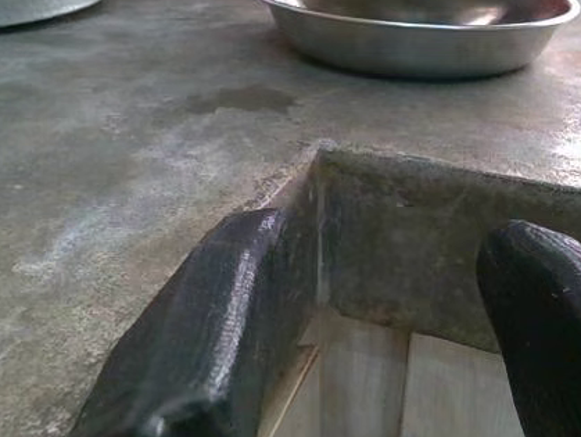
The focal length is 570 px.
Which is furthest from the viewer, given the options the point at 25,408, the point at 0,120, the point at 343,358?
the point at 343,358

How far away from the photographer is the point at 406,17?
0.818 ft

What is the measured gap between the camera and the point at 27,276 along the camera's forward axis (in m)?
0.140

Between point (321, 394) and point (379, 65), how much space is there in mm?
161

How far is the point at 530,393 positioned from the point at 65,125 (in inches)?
7.74

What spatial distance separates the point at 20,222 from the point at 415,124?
13.8cm

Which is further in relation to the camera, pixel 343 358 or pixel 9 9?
pixel 9 9

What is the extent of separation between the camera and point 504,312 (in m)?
0.088

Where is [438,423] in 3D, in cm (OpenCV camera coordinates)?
(7.5, 10.3, 28.2)

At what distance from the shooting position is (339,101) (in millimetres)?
237

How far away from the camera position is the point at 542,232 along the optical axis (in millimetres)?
86

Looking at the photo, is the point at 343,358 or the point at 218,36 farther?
the point at 218,36

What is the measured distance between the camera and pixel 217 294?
7.0 centimetres

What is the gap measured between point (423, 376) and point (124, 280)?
6.71 inches

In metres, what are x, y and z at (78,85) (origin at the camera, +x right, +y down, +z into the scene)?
(-0.096, -0.061, 0.263)

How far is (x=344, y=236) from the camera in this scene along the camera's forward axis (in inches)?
8.32

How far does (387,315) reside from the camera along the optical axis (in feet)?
0.741

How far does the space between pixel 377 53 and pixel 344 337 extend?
0.128m

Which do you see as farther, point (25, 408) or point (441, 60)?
point (441, 60)

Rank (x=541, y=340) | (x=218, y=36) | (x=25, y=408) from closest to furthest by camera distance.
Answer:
(x=541, y=340) → (x=25, y=408) → (x=218, y=36)

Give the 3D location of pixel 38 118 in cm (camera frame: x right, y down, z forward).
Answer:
(-9.8, -3.9, 22.8)

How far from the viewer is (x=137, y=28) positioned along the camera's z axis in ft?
1.169

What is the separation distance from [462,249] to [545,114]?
0.244ft
